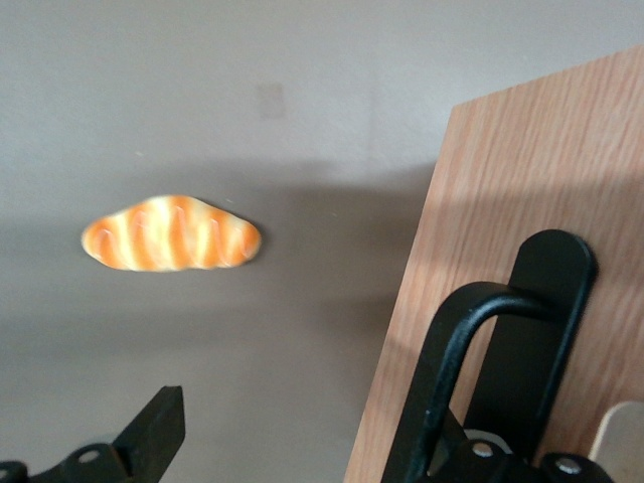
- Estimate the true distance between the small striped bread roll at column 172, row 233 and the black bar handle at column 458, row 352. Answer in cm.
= 24.9
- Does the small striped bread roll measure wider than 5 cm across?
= Yep
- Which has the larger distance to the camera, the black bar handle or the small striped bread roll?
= small striped bread roll
